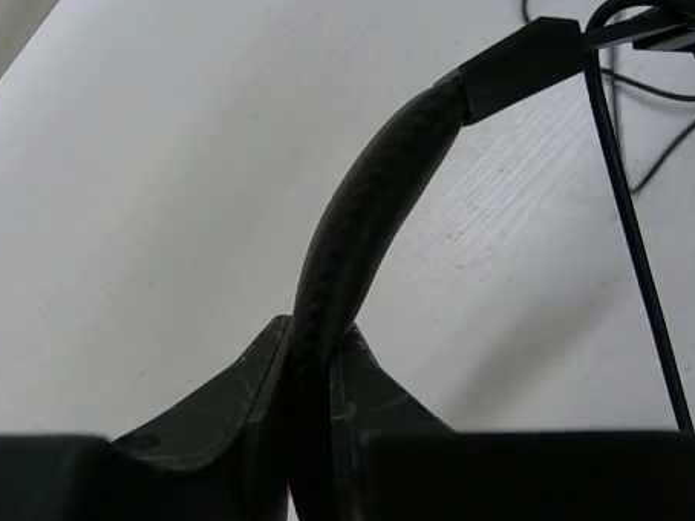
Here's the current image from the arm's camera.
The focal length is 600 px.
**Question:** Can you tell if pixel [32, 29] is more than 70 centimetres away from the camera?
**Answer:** No.

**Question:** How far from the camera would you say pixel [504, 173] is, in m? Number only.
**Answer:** 0.37

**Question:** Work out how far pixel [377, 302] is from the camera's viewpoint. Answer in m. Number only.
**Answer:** 0.39

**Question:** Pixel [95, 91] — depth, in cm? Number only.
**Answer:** 47

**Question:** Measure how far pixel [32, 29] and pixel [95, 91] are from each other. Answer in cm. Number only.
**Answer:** 9

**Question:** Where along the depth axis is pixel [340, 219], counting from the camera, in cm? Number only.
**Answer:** 11

